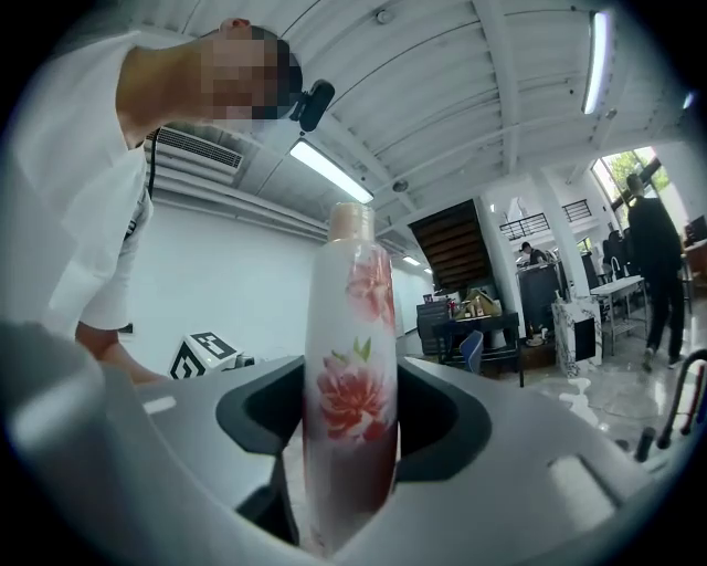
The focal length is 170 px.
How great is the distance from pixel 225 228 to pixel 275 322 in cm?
143.8

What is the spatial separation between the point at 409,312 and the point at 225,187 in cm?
525.9

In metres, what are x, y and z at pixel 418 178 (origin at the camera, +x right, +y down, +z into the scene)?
(0.955, -1.483, 2.172)

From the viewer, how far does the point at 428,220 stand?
304.1cm

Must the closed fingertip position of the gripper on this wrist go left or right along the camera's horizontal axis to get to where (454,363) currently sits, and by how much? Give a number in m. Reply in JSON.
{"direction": "right", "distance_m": 1.241}

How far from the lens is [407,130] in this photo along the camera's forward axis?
1419mm

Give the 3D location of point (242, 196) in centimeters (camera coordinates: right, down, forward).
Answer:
(-129.8, -96.2, 162.5)

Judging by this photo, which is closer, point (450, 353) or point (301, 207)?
point (450, 353)

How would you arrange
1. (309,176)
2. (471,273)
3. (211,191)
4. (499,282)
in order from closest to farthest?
1. (211,191)
2. (309,176)
3. (499,282)
4. (471,273)

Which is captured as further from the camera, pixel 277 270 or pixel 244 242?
pixel 277 270

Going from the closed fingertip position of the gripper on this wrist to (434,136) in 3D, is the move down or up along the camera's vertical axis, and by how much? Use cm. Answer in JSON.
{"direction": "up", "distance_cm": 169.1}

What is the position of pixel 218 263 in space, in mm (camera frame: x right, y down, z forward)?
(-1651, -181, 1708)

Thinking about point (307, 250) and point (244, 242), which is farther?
point (307, 250)

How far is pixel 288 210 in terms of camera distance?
82.60 inches

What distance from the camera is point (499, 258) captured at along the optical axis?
217.8 cm

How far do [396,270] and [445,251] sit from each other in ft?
5.799

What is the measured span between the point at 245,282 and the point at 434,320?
2.789 meters

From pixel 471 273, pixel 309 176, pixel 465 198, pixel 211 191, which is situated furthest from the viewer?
pixel 471 273

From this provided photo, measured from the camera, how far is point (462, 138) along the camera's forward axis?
1.449 meters

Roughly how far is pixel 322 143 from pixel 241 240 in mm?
1592

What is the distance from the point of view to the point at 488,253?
3108 mm

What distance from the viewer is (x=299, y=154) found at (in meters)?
1.271

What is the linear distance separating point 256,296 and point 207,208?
4.326 ft

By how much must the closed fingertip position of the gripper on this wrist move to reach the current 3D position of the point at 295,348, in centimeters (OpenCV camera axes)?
(-83.1, 96.1, 212.7)

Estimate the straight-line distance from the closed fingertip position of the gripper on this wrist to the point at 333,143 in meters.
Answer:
2.093

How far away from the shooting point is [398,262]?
5186 millimetres

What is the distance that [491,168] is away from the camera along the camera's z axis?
186.5 centimetres
